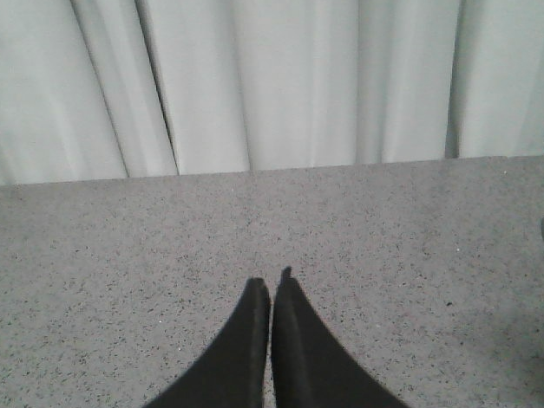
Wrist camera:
How far away from the viewer does pixel x=181, y=225 sit?
Answer: Approx. 52.1 cm.
How far away from the viewer does pixel x=308, y=327 sit?
Answer: Approx. 8.8 cm.
How far away from the viewer does pixel x=483, y=358 sit?
Answer: Approx. 36.3 cm.
How far away from the viewer does pixel x=73, y=162 sit?
Answer: Approx. 59.9 cm.
How far away from the viewer does pixel x=335, y=61 sit?
Answer: Approx. 53.2 cm.
How far away from the viewer does pixel x=29, y=182 sit?
Answer: Approx. 61.7 cm.
